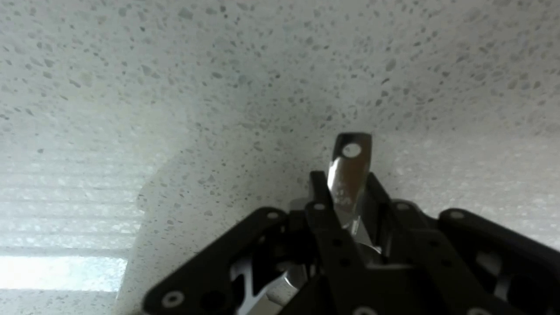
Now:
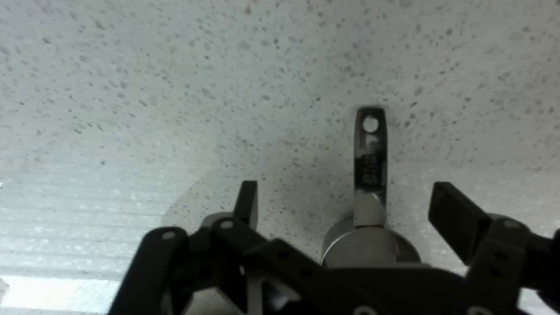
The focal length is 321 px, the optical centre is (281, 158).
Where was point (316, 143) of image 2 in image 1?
[278, 126]
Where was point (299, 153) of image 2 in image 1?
[260, 137]
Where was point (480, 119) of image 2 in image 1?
[458, 96]
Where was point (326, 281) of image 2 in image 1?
on the gripper
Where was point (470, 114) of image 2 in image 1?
[448, 91]
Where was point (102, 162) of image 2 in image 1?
[39, 151]
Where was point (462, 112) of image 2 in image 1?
[440, 88]
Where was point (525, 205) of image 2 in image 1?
[503, 186]
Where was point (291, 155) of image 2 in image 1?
[252, 139]
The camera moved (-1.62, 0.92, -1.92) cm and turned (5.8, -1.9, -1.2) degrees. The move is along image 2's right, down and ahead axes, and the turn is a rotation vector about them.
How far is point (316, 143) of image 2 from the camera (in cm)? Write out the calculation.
In image 1: (278, 126)
Lens distortion: small
With the camera's turn undone = (278, 126) rotated by (-5.8, 1.9, 1.2) degrees = (289, 159)
Disparity in x = 289 - 316 = -27 px
Pixels from centre = 289 - 281 = 8 px
Depth = (focal length * move right - pixels from centre * move ahead) / disparity = (321 * (-1.62) - 8 * (-1.92)) / (-27) = (-520.02 - (-15.36)) / (-27) = -504.66 / (-27) = 18.7 cm
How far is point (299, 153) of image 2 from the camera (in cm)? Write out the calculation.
In image 1: (260, 137)
Lens distortion: small
With the camera's turn undone = (260, 137) rotated by (-5.8, 1.9, 1.2) degrees = (271, 169)
Disparity in x = 271 - 299 = -28 px
Pixels from centre = 271 - 281 = -10 px
Depth = (focal length * move right - pixels from centre * move ahead) / disparity = (321 * (-1.62) - (-10) * (-1.92)) / (-28) = (-520.02 - 19.2) / (-28) = -539.22 / (-28) = 19.3 cm
